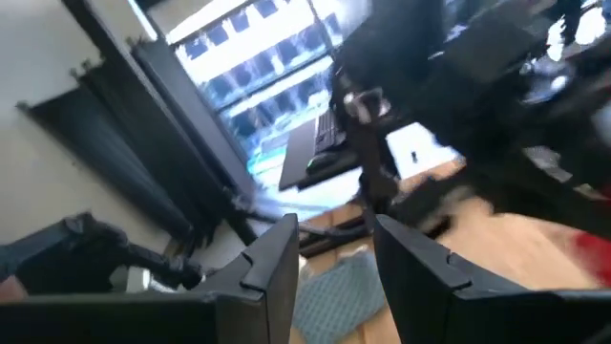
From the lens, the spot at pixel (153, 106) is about 65 centimeters away.
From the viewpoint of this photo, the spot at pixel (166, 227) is 319 centimeters away.
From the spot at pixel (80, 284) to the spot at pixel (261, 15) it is 300 centimeters.
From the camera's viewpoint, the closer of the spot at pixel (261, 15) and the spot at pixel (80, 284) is the spot at pixel (80, 284).
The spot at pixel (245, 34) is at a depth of 346 centimeters.
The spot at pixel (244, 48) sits 352 centimeters from the camera.
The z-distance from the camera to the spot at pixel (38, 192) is 229 centimeters.
